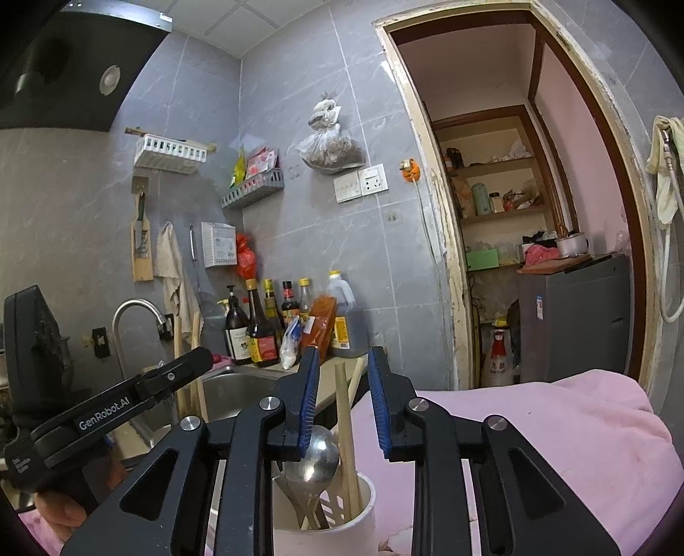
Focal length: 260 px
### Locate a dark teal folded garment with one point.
not visible

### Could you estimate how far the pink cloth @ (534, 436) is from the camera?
0.212 metres

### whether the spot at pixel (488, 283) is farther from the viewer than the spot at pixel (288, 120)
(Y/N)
Y

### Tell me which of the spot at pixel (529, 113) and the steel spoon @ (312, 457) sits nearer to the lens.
the steel spoon @ (312, 457)

